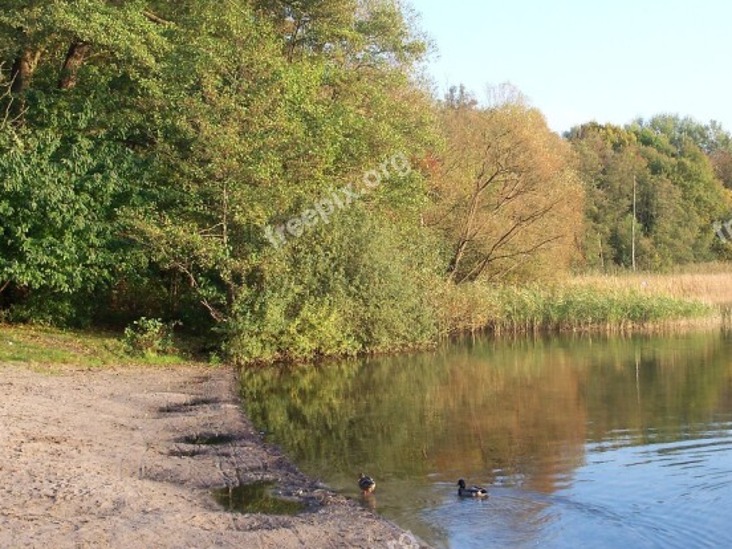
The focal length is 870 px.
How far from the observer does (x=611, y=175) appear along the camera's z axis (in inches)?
2797

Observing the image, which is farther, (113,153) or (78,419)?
(113,153)

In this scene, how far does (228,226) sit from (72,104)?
21.2 ft

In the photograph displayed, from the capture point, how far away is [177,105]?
85.5 feet

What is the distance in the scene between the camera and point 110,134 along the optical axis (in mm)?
27621

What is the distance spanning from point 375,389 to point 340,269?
5.81m

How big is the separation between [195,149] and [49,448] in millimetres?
13741

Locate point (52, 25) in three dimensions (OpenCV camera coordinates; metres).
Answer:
(-8.99, -7.13, 24.69)

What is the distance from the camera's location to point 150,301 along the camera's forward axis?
31.4m

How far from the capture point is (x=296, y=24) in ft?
103

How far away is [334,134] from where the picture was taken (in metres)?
28.7

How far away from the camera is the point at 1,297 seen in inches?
1165

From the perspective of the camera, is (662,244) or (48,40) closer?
(48,40)

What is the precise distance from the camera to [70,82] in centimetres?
2890

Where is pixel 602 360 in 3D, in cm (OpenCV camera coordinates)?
(824, 297, 3016)

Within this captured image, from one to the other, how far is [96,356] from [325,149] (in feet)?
31.4

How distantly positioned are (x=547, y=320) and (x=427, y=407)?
63.0 ft

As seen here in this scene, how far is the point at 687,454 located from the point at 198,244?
1526 centimetres

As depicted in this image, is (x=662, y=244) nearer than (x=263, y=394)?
No

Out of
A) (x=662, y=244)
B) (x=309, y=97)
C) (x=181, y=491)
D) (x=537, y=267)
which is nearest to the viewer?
(x=181, y=491)

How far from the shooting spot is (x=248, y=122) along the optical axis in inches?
1033

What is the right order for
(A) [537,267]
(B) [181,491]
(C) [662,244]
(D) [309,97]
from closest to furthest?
1. (B) [181,491]
2. (D) [309,97]
3. (A) [537,267]
4. (C) [662,244]

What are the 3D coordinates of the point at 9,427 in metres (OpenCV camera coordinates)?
(-6.00, 2.58, 14.76)
